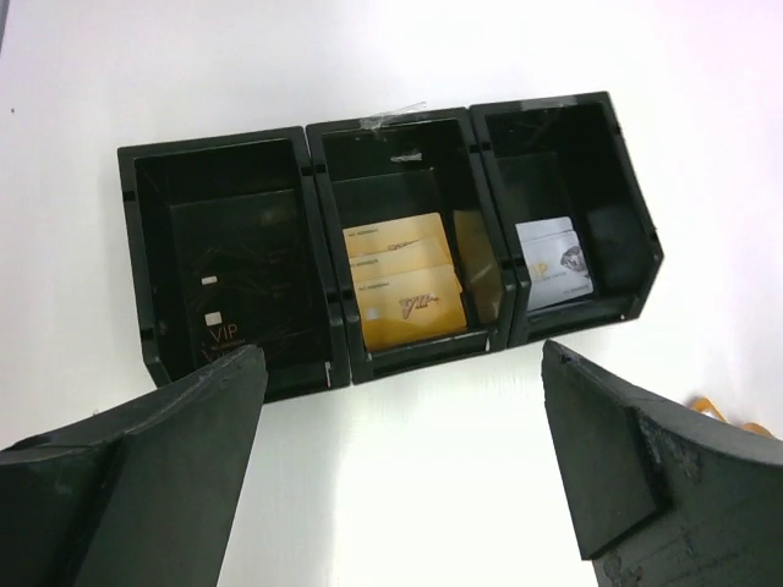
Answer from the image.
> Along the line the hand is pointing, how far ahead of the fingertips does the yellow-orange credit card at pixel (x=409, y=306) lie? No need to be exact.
161 mm
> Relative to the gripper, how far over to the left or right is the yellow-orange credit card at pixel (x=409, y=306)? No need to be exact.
Right 7 mm
